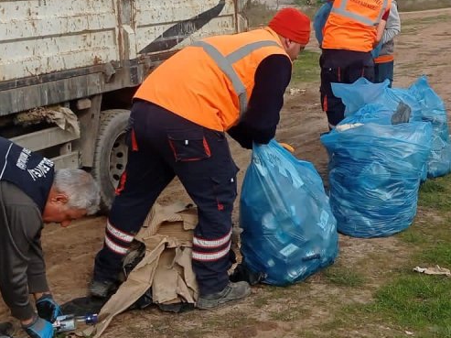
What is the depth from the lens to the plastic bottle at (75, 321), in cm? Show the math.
Edge pixels: (52, 324), (97, 320)
True span across the view ≈ 18.8 cm
Span in pixels = √((97 - 52)² + (324 - 320)²) = 45 px
Focal length ≈ 780 px
Distance = focal length · true span / span in pixels = 780 · 18.8 / 45 = 325.9 cm
